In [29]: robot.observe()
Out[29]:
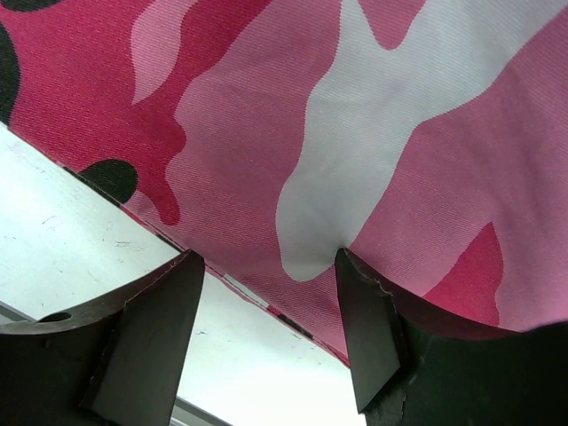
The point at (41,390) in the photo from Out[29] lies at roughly 5.5 cm from the camera.
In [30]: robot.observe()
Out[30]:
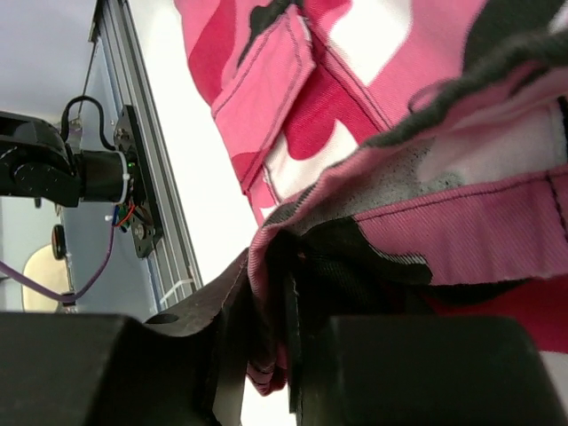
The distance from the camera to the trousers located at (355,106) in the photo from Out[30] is 16.5 cm.
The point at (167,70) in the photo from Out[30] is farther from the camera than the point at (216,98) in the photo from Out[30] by 13.2 cm.
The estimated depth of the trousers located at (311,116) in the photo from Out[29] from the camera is 10.5 cm.
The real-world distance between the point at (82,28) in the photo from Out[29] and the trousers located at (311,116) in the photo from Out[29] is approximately 6.8 cm.
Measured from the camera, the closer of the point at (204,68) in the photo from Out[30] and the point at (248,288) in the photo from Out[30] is the point at (248,288) in the photo from Out[30].
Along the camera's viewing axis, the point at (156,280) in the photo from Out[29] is 10.2 cm out.
